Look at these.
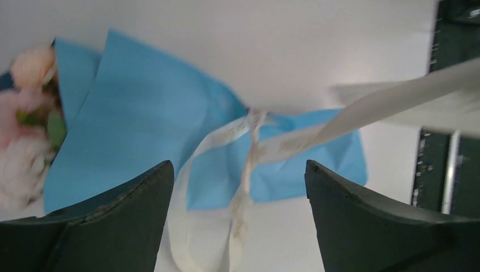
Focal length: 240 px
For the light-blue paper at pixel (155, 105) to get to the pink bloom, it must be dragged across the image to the left.
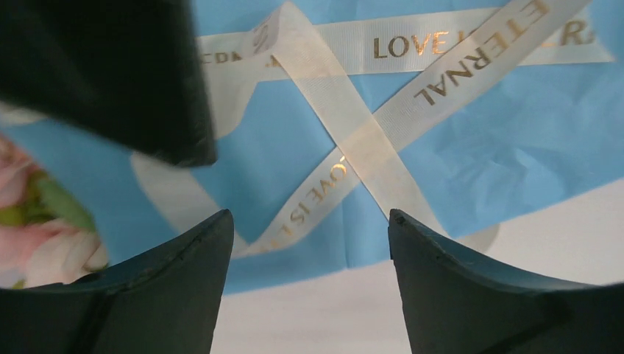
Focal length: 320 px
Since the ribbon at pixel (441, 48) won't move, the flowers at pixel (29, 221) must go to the right in the image to meet it.
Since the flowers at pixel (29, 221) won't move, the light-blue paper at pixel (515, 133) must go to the left in the image to meet it.
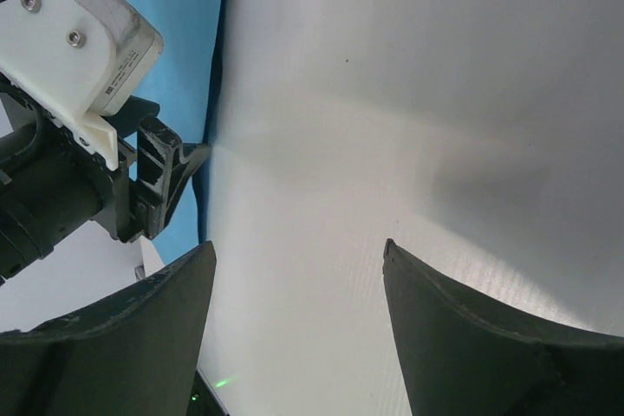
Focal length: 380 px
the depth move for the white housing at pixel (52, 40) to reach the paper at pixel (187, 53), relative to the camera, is farther
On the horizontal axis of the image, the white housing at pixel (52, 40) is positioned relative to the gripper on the left.
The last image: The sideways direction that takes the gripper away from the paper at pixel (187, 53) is right.
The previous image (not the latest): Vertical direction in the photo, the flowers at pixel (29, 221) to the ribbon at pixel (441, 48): up.
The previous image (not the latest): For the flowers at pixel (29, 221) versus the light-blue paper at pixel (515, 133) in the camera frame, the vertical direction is down.
